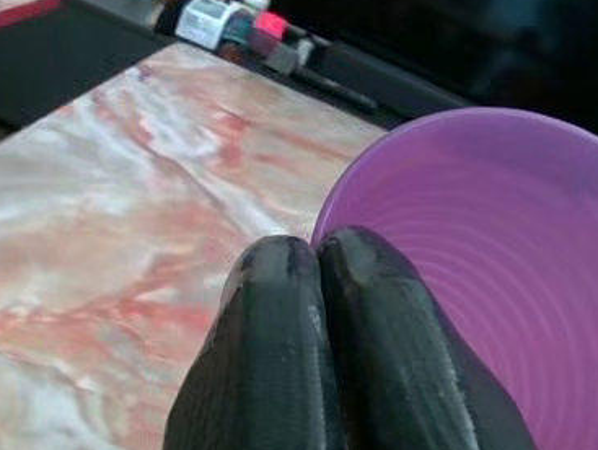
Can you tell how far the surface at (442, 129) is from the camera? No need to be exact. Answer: 13 centimetres.
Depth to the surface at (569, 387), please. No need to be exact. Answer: 14 centimetres.
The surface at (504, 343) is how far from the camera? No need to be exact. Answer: 15 centimetres.
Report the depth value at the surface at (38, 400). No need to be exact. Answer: 33 centimetres.
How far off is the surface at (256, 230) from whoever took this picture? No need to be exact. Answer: 54 centimetres.
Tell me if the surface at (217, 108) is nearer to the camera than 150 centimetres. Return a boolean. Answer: True
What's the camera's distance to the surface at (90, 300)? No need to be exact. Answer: 40 centimetres.
